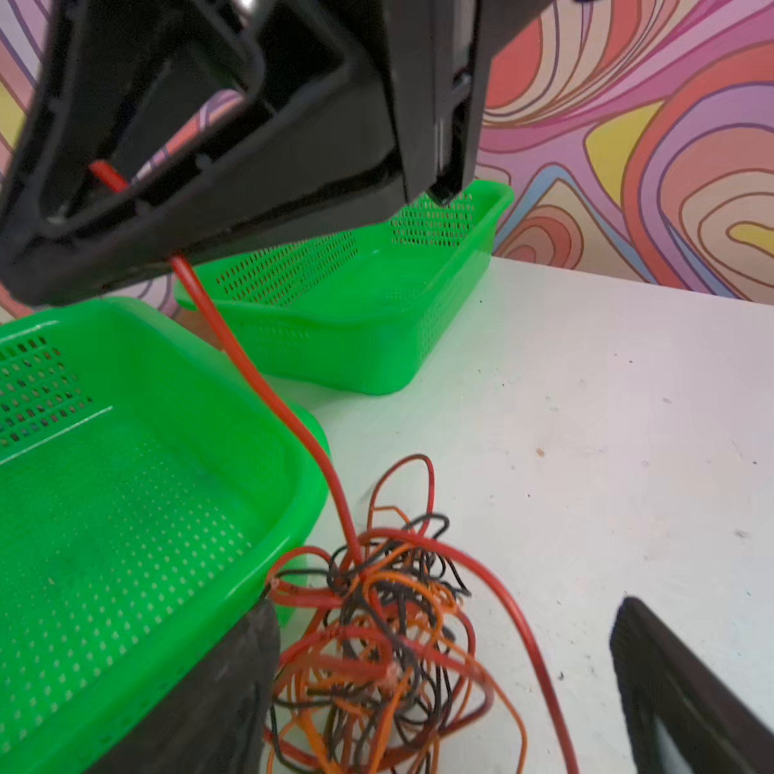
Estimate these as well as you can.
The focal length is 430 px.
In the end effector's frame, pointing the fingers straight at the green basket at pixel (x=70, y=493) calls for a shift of 29 cm to the left and 14 cm down.
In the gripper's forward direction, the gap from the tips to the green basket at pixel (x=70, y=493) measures 20 cm.
